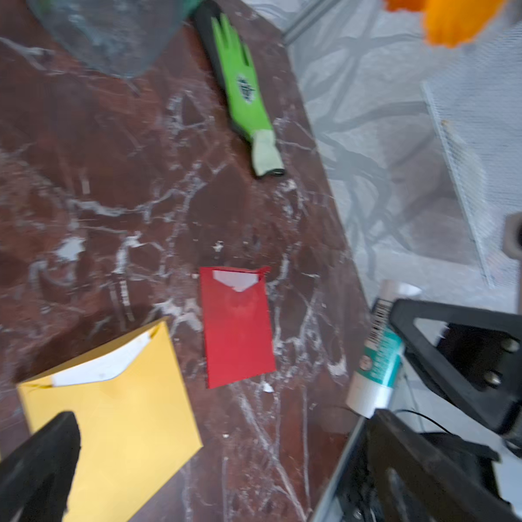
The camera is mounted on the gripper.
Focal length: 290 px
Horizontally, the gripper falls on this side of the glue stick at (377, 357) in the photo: left
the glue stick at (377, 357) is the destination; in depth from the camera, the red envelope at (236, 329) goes closer
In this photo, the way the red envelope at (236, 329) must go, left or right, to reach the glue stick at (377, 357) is right.
